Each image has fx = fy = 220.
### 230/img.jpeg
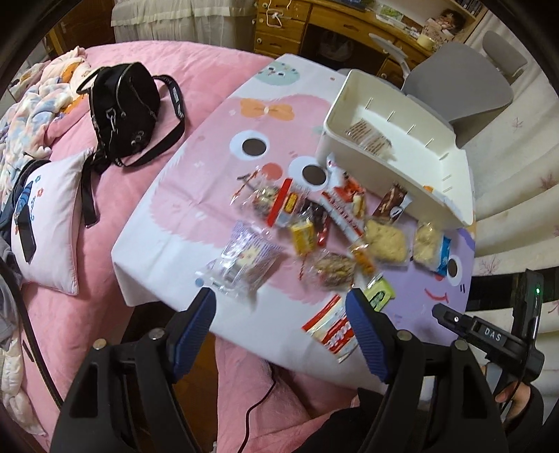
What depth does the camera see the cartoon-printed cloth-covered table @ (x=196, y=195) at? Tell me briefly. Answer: Approximately 0.314 m.
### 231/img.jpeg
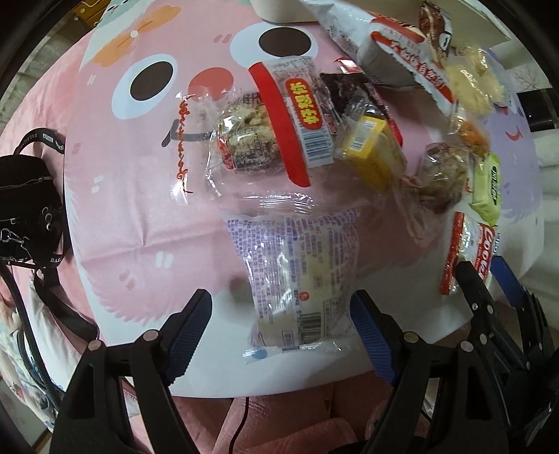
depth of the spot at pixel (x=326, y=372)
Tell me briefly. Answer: Roughly 0.150 m.
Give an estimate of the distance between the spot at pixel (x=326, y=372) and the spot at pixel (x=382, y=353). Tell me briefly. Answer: ~0.105 m
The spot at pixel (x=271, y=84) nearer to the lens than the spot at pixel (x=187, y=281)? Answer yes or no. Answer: Yes.
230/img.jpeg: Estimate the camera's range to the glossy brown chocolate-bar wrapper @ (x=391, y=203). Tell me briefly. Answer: Somewhere near 0.304 m.
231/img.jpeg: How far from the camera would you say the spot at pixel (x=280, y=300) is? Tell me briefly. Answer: Roughly 0.102 m.
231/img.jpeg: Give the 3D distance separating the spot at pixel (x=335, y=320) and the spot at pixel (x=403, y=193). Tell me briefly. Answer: 0.087 m or so.
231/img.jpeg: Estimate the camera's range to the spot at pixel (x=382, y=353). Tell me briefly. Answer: Estimated at 0.069 m.
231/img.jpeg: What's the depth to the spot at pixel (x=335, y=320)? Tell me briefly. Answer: Its depth is about 0.109 m.
